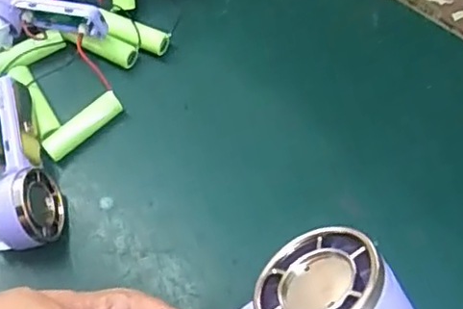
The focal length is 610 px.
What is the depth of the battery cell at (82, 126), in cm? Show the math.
Edges: (47, 154), (117, 98)
Real size: about 5.3 cm
Size in pixels = sqrt((117 - 47)^2 + (154 - 98)^2) = 90 px
Distance from the camera = focal length * real size / size in pixels = 610 * 5.3 / 90 = 35.9 cm
